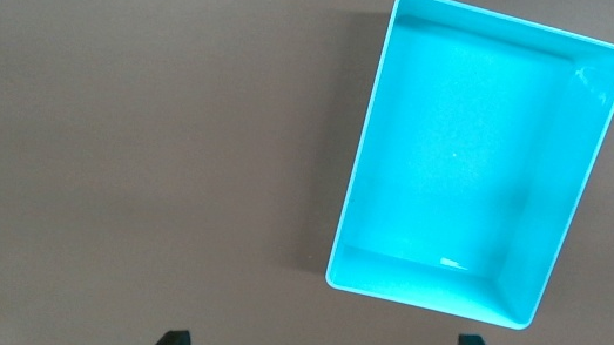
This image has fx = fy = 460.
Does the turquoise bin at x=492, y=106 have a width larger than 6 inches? yes
